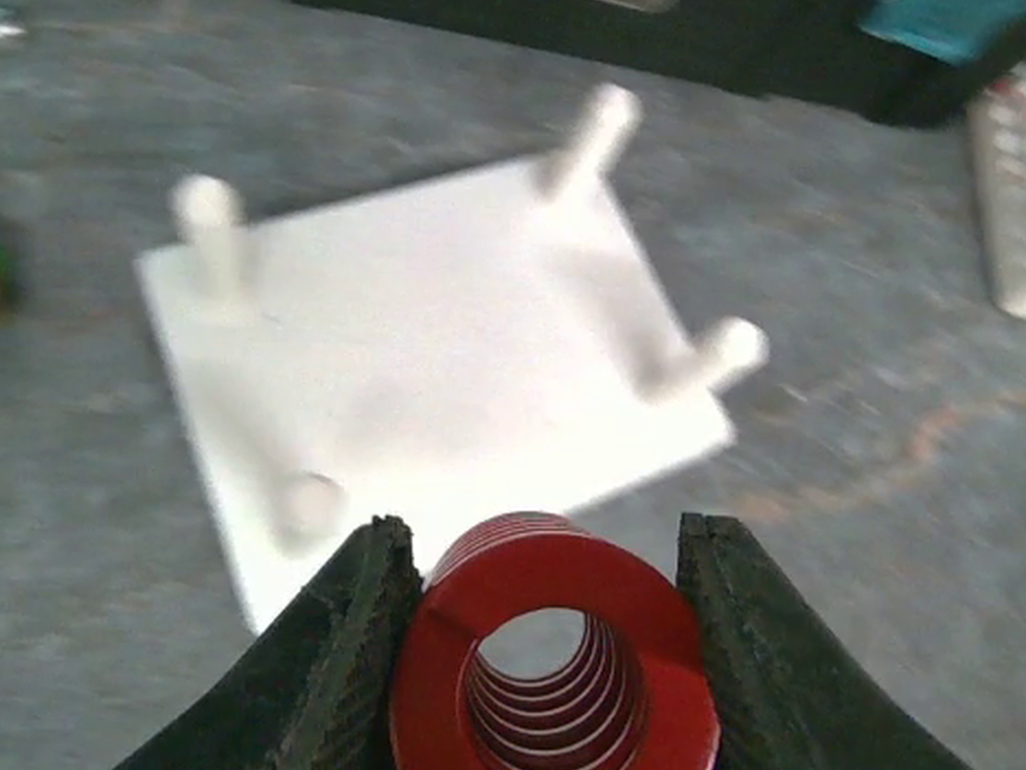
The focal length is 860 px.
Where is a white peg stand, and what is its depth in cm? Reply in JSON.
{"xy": [461, 349], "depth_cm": 27.5}
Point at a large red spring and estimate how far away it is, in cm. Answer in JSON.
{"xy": [612, 738], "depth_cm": 8.6}
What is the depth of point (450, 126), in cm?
32.9
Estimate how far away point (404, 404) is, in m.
0.262
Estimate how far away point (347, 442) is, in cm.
25.2
